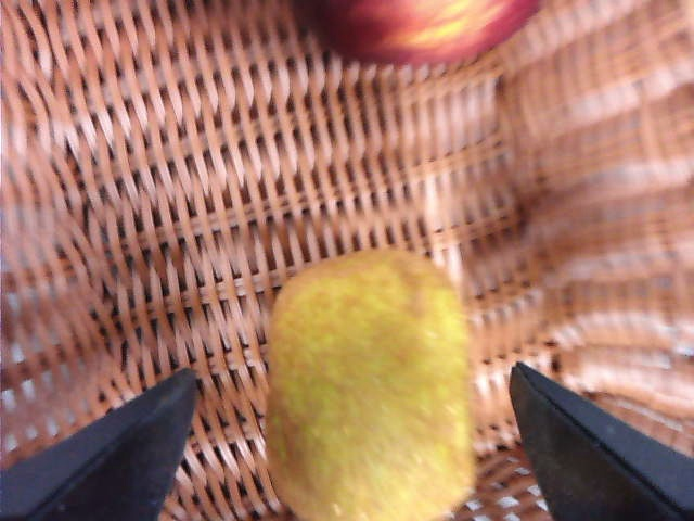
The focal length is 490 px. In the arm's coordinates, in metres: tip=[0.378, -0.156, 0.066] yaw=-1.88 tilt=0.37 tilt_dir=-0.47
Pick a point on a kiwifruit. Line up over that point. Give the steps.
Kiwifruit: at (369, 380)
Spot straight below the gripper: (359, 379)
Offset right in the picture ≈ 0.001 m
Offset up in the picture ≈ 0.004 m
Picture right, in the arm's axes = (cos(yaw), sin(yaw)) = (cos(-1.88), sin(-1.88)) = (-0.304, -0.953)
Picture up, in the arm's axes = (-sin(yaw), cos(yaw)) = (0.953, -0.304)
Move = offset right · picture right + offset up · picture up = 0.001 · (-0.304, -0.953) + 0.004 · (0.953, -0.304) = (0.004, -0.002) m
Goal = tip + move = (0.378, -0.156) + (0.004, -0.002) = (0.382, -0.158) m
Length of the move = √(0.004² + (-0.002)²) = 0.004 m
Lined up before the move (within 0.02 m)? 0.004 < 0.02, so yes
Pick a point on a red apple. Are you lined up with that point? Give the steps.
Red apple: at (418, 22)
Spot straight below the gripper: (359, 379)
Offset right in the picture ≈ 0.012 m
Offset up in the picture ≈ 0.083 m
Picture right, in the arm's axes = (cos(yaw), sin(yaw)) = (cos(-1.88), sin(-1.88)) = (-0.304, -0.953)
Picture up, in the arm's axes = (-sin(yaw), cos(yaw)) = (0.953, -0.304)
Move = offset right · picture right + offset up · picture up = 0.012 · (-0.304, -0.953) + 0.083 · (0.953, -0.304) = (0.075, -0.037) m
Goal = tip + move = (0.378, -0.156) + (0.075, -0.037) = (0.453, -0.193) m
Length of the move = √(0.075² + (-0.037)²) = 0.084 m
Lined up (within 0.02 m)? 0.084 ≥ 0.02, so no
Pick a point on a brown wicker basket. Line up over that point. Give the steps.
Brown wicker basket: at (163, 163)
Spot straight below the gripper: (359, 379)
Offset right in the picture ≈ -0.057 m
Offset up in the picture ≈ 0.060 m
Picture right, in the arm's axes = (cos(yaw), sin(yaw)) = (cos(-1.88), sin(-1.88)) = (-0.304, -0.953)
Picture up, in the arm's axes = (-sin(yaw), cos(yaw)) = (0.953, -0.304)
Move = offset right · picture right + offset up · picture up = -0.057 · (-0.304, -0.953) + 0.060 · (0.953, -0.304) = (0.075, 0.036) m
Goal = tip + move = (0.378, -0.156) + (0.075, 0.036) = (0.453, -0.120) m
Length of the move = √(0.075² + 0.036²) = 0.083 m
Lined up before the move (within 0.02 m)? 0.083 ≥ 0.02, so no
